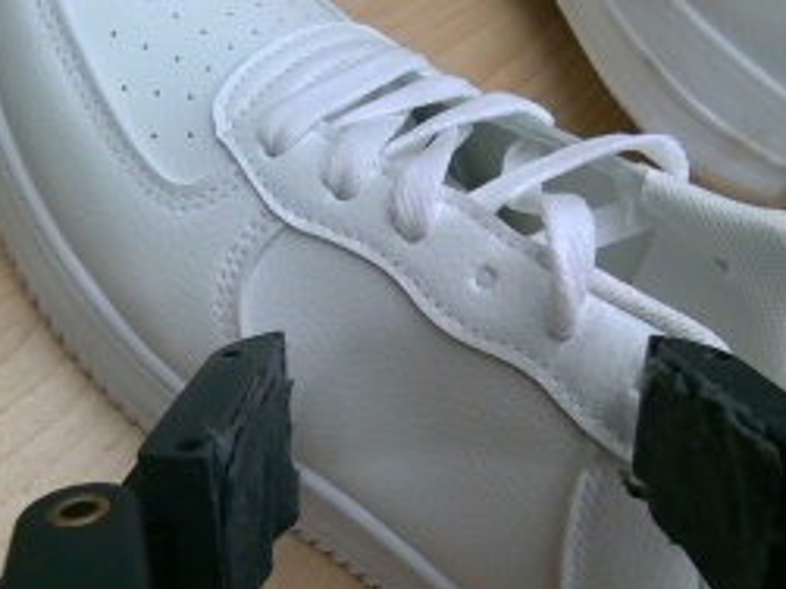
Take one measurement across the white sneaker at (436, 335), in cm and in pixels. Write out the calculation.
True size ≈ 9.4 cm
Opposite edges: (304, 507), (587, 143)
Size in pixels = √((587 − 304)² + (507 − 143)²) = 461 px
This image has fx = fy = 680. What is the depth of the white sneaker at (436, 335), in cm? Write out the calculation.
Depth = focal length × true size ÷ size in pixels = 680 × 9.4 ÷ 461 = 13.9 cm
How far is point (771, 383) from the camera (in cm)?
8.4
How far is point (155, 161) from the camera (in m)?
0.137
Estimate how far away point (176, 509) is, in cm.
7.1
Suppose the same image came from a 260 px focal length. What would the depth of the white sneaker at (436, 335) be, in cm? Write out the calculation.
Depth = focal length × true size ÷ size in pixels = 260 × 9.4 ÷ 461 = 5.3 cm
